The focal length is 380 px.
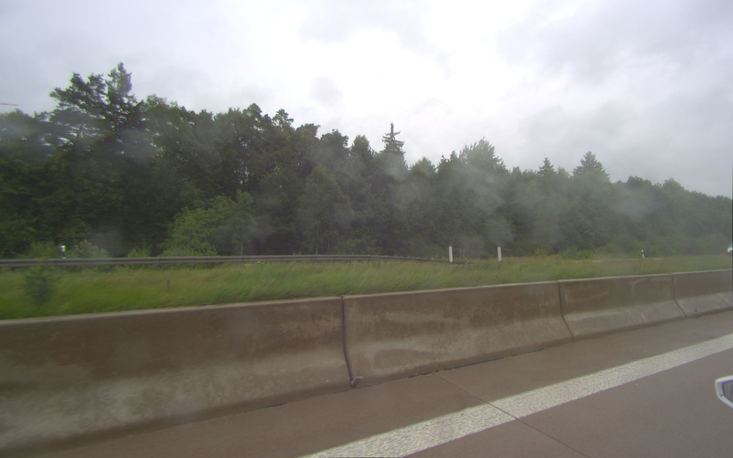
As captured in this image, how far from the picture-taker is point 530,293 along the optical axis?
5.19 metres

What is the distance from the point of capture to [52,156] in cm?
3931

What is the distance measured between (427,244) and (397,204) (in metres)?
7.22

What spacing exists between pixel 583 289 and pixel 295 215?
4729 cm

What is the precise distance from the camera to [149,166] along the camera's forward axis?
155ft

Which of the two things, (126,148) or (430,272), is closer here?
(430,272)

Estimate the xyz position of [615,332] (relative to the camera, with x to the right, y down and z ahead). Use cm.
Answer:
(379, 149, 579)

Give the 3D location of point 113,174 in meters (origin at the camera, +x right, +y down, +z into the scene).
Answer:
(-28.27, -6.06, 41.64)

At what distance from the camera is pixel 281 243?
50351 millimetres

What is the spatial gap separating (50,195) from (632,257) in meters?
48.8

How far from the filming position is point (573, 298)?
569 cm

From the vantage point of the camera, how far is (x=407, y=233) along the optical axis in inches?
2085

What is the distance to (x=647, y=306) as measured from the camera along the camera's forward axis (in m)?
6.73

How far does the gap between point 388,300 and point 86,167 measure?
47.3 m

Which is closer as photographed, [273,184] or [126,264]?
[126,264]

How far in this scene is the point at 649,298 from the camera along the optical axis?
696cm

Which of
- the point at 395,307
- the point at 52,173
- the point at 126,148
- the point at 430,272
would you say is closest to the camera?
the point at 395,307

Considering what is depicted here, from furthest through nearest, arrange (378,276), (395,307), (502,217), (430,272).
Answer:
(502,217) > (430,272) > (378,276) > (395,307)

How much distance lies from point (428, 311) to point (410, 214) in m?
50.7

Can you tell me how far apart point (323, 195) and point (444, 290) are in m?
43.6

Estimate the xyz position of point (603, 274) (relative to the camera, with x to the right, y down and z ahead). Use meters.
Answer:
(3.97, 0.69, 6.36)

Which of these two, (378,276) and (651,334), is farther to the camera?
(651,334)

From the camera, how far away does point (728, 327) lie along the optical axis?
20.7 ft
